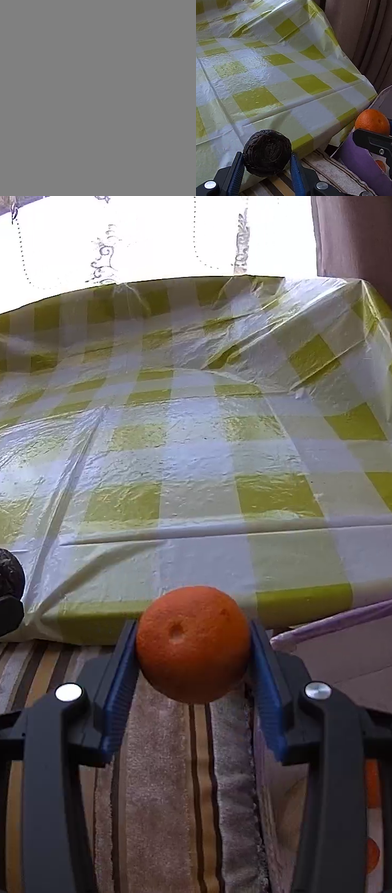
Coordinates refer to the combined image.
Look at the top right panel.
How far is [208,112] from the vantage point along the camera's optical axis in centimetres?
17.7

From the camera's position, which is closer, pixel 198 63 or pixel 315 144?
pixel 315 144

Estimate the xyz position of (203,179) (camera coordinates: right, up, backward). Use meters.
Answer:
(-0.083, -0.076, -0.111)

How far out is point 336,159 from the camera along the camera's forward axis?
21.4 centimetres

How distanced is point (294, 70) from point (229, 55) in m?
0.16

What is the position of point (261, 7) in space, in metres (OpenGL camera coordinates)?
(-0.102, 0.333, -0.477)

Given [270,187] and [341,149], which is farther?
[341,149]

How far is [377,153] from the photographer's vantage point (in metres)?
0.11

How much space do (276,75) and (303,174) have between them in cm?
22.0

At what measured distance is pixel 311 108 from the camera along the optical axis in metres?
0.23

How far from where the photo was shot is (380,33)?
71.9 cm

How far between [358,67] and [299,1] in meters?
0.65

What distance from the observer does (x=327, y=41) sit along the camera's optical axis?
0.40 meters

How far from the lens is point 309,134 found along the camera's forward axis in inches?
7.32

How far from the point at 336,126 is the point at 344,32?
0.67 metres

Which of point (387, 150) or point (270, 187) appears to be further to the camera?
point (270, 187)

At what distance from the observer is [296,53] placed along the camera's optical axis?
1.296ft
